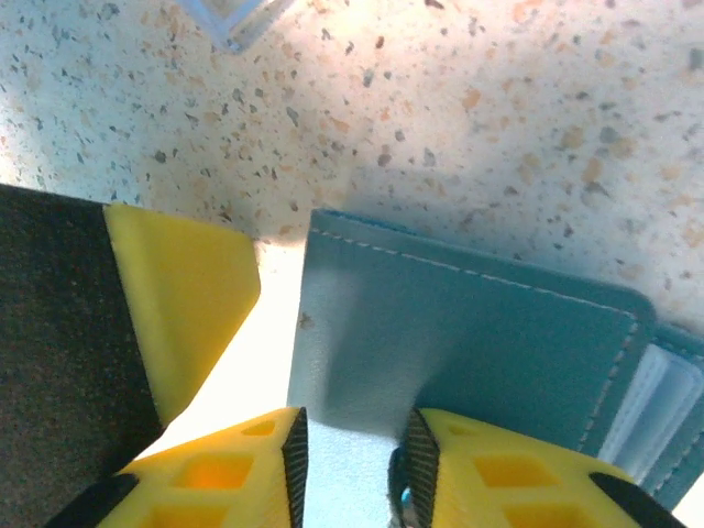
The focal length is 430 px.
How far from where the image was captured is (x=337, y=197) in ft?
0.33

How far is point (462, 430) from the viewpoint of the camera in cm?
7.8

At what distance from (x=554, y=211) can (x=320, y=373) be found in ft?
0.20

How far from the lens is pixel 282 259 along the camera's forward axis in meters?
0.11

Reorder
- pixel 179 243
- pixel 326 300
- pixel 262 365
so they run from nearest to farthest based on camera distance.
pixel 179 243 → pixel 326 300 → pixel 262 365

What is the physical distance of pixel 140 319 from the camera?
6.4cm

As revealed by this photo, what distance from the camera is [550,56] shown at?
0.08m

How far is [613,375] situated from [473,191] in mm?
44

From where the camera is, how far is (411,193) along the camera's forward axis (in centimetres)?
9.4

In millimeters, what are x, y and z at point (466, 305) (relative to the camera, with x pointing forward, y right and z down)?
(83, 22, 7)

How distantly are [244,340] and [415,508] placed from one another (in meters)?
0.06

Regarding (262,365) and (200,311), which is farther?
(262,365)

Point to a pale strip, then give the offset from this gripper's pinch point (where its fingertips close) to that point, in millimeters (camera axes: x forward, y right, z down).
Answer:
(663, 402), offset (-7, 61, -8)

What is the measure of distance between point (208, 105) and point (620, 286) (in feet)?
0.32

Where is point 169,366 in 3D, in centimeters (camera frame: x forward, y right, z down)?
(6.7, -2.9, 1.5)

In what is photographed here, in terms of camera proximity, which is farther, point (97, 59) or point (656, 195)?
point (97, 59)

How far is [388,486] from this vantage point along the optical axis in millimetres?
99

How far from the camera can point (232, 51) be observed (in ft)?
0.32
